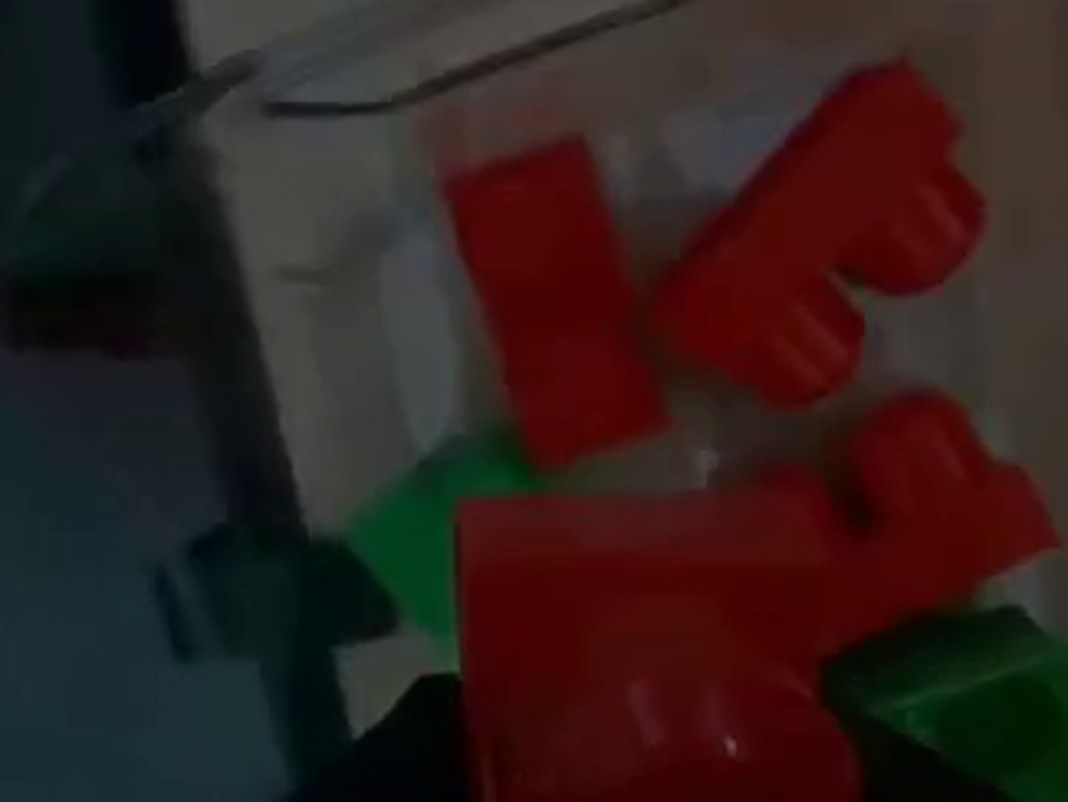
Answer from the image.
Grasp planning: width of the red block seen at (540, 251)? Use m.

I'd say 0.029 m.

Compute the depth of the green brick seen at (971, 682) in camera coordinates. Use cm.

I'd say 18.9 cm.

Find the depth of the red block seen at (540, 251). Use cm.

It's 21.2 cm away.

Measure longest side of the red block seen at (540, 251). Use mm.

61 mm or so.

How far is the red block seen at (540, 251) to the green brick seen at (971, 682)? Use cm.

They're about 11.5 cm apart.

